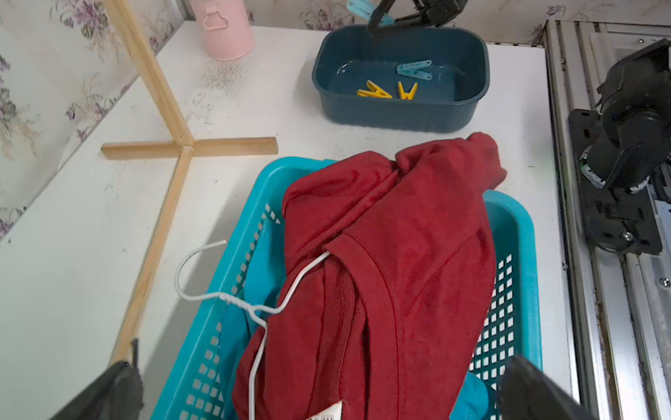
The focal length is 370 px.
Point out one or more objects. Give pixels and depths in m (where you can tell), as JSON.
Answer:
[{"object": "white wire hanger", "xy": [251, 310]}, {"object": "dark teal bin", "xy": [398, 112], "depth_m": 0.502}]

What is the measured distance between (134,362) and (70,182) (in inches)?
11.84

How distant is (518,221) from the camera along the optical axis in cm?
33.4

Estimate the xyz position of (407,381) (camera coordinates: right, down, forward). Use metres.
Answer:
(0.045, 0.101, 0.248)

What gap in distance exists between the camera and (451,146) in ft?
1.044

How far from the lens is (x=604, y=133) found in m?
0.431

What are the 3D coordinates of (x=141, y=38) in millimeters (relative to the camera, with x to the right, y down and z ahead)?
(-221, -183, 392)

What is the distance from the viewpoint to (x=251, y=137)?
1.715ft

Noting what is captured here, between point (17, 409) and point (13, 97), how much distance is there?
39.0cm

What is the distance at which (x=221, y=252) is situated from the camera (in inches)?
18.10

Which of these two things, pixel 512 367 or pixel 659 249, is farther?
pixel 659 249

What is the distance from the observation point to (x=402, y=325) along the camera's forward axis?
0.254 m

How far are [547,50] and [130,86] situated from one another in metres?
0.745

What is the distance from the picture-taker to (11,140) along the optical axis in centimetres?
51.1

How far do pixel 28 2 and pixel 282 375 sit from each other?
614mm

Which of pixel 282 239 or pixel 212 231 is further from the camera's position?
pixel 212 231

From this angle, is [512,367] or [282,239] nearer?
[512,367]

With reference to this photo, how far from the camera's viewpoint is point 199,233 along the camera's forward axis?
47.6 centimetres
